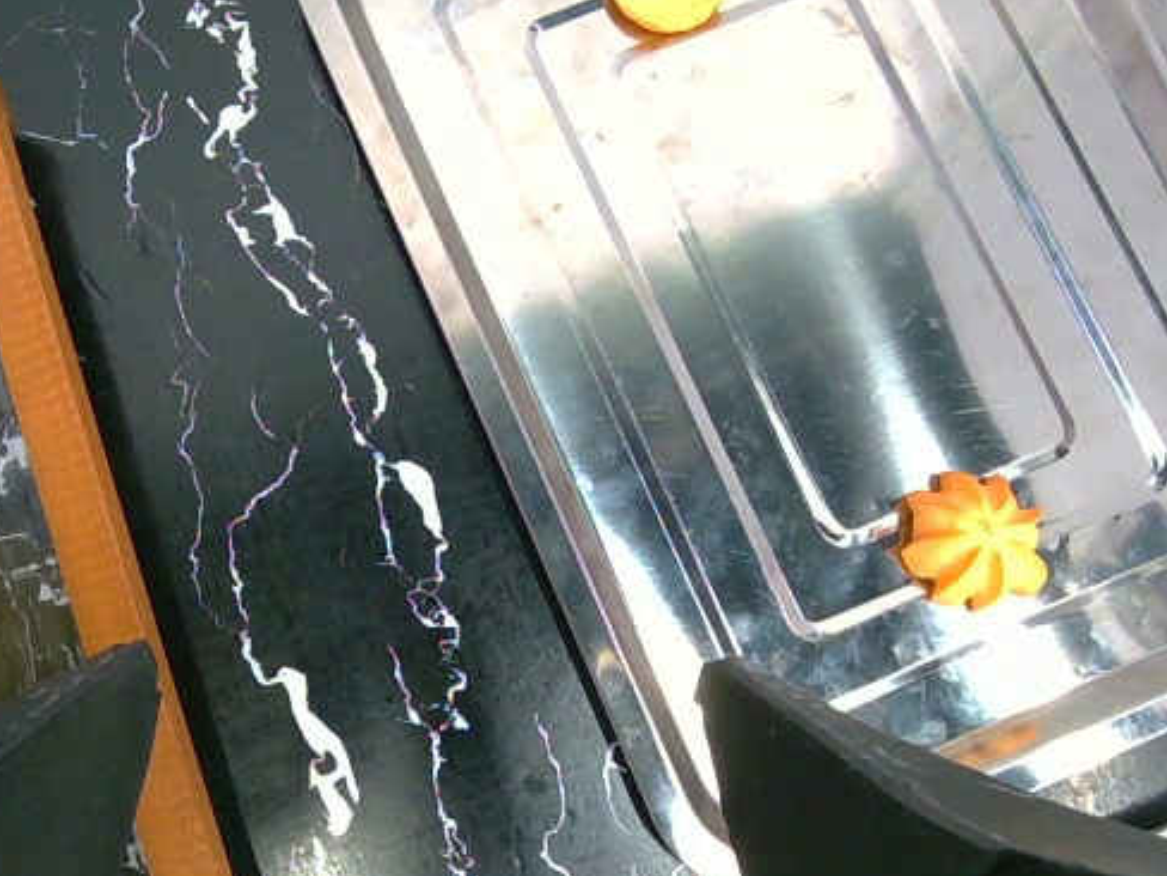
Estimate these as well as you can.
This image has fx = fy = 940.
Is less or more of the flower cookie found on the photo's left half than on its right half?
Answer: Less
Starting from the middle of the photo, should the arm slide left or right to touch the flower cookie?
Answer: Right
